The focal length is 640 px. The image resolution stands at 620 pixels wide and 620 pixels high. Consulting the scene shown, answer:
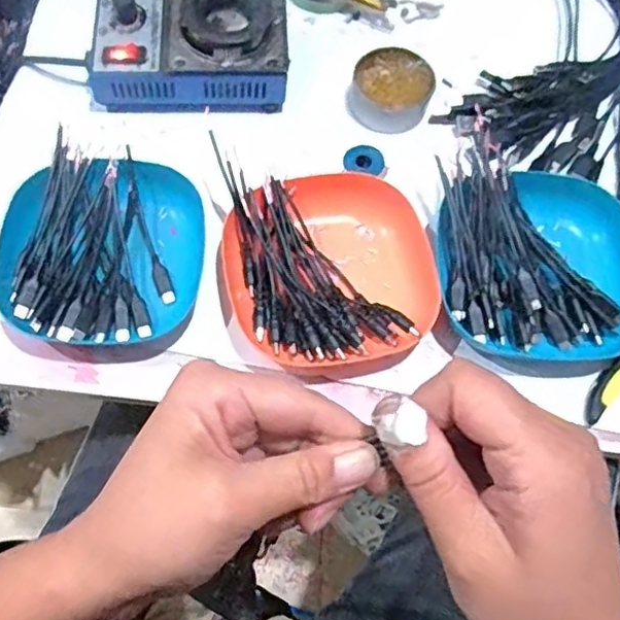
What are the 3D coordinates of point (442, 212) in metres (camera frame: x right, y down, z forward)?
(0.091, -0.068, 0.460)

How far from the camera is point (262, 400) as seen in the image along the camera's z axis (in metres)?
0.236

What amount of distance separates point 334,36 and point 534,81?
169 mm

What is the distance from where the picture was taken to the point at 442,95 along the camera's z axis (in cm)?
53.6

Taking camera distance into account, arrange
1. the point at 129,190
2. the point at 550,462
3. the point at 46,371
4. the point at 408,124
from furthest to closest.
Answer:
the point at 408,124, the point at 129,190, the point at 46,371, the point at 550,462

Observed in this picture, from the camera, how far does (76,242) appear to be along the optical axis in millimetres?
433

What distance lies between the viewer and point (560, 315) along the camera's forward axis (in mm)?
452

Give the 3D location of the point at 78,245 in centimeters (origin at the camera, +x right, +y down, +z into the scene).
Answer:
(-16.1, -4.5, 43.3)

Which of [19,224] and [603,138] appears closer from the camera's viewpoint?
[19,224]

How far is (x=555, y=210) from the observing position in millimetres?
487

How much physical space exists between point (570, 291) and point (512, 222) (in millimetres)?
61

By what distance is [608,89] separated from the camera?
538mm

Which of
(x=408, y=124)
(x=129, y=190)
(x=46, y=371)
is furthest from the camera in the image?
(x=408, y=124)

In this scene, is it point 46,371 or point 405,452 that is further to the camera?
point 46,371

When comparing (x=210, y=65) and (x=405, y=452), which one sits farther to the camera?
(x=210, y=65)

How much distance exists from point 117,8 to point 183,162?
12.9 centimetres

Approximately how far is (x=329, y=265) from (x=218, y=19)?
0.206m

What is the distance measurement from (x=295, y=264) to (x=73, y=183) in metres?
0.167

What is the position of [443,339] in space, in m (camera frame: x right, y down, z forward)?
(0.092, 0.021, 0.454)

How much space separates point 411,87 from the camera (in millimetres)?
512

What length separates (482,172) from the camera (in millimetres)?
463

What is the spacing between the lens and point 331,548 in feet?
2.809

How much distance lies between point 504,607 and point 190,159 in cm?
38.9
